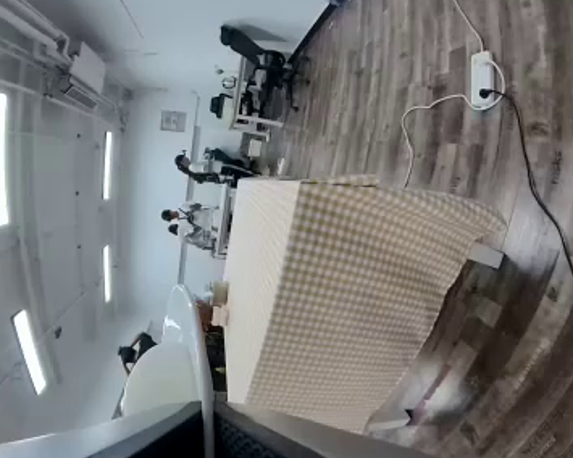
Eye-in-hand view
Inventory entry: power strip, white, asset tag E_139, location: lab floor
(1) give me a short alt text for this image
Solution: Sideways view of a workspace with a covered table
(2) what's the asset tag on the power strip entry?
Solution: The power strip's asset tag is E_139.
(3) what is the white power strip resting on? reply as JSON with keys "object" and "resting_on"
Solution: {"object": "white power strip", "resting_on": "wood-look floor"}
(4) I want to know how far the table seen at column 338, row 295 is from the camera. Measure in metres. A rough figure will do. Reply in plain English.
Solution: It's roughly 0.5 m from the lens.
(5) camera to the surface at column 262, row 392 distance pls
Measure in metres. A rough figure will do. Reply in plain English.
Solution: Its depth is about 0.5 m.
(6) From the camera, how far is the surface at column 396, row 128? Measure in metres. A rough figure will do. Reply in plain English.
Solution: I'd say 1.4 m.
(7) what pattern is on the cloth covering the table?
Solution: Checked (gingham)
